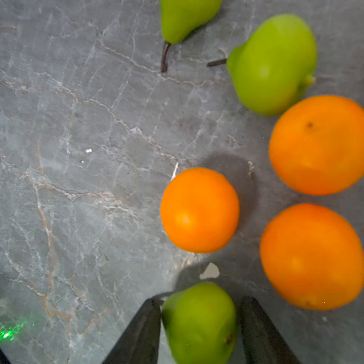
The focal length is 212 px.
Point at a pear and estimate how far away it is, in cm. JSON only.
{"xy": [199, 330], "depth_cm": 7.7}
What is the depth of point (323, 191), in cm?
6.9
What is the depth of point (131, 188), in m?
0.119
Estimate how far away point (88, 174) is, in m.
0.129
